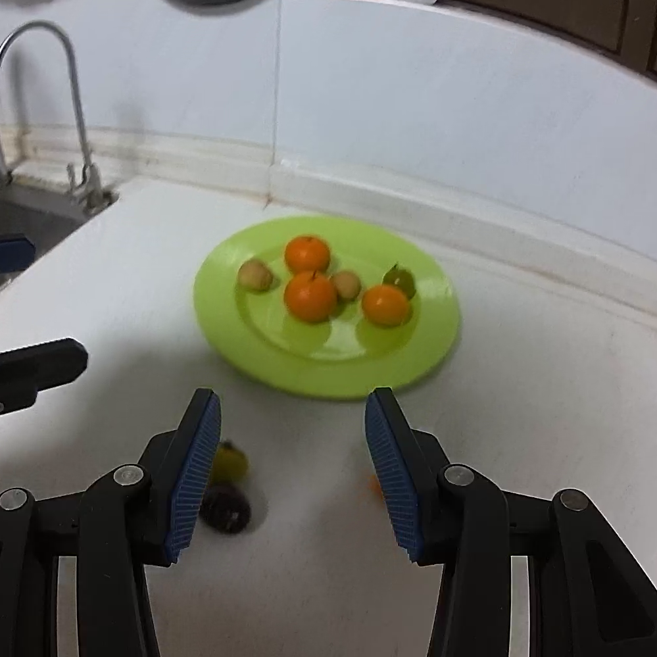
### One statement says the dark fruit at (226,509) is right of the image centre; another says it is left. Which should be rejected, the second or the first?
the first

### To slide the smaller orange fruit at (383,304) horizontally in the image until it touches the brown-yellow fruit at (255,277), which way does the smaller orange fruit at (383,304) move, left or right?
left

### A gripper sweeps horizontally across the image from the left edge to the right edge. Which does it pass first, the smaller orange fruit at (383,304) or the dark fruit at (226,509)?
the dark fruit

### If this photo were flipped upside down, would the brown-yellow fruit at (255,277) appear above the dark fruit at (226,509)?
no

